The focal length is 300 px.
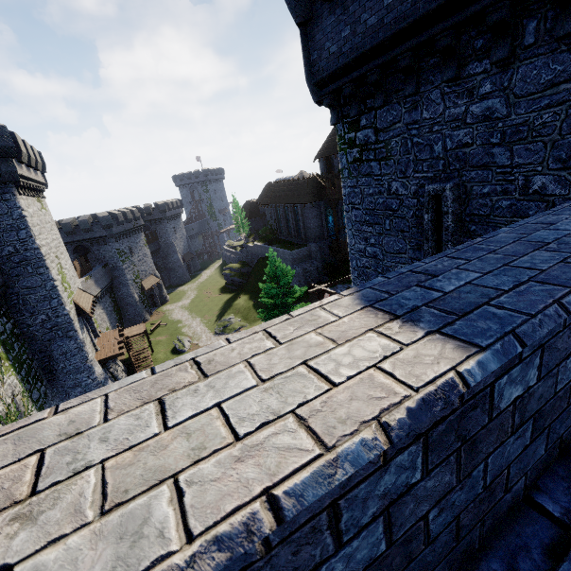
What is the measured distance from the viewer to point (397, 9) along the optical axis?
6.62 metres

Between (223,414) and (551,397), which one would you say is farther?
(551,397)

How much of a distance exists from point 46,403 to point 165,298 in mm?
35657

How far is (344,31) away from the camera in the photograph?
7.99m

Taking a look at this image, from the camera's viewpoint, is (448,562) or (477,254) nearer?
(448,562)

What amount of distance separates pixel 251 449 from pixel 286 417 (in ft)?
0.50

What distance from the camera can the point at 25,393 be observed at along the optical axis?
17951 millimetres

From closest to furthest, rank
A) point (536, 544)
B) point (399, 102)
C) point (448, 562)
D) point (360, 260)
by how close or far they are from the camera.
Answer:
1. point (448, 562)
2. point (536, 544)
3. point (399, 102)
4. point (360, 260)

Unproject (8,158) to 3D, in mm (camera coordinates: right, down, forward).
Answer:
(-17066, -7820, 18751)

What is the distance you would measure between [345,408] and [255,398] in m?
0.33

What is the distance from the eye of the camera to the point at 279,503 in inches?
29.9

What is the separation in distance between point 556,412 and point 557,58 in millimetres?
6486

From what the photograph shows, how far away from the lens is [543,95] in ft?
17.5

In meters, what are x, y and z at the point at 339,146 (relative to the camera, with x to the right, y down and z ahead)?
(1.85, -4.72, 10.23)

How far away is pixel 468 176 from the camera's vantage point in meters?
6.84

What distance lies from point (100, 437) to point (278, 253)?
45199mm

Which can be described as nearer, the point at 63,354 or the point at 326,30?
the point at 326,30

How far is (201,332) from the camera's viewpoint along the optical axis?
41423mm

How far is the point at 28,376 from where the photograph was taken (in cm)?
1990

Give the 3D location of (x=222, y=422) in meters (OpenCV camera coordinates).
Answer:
(-0.21, 0.47, 1.03)

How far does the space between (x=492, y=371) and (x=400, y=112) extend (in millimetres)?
8563

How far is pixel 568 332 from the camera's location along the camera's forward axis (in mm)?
1387

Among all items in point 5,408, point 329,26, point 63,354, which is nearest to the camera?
point 329,26
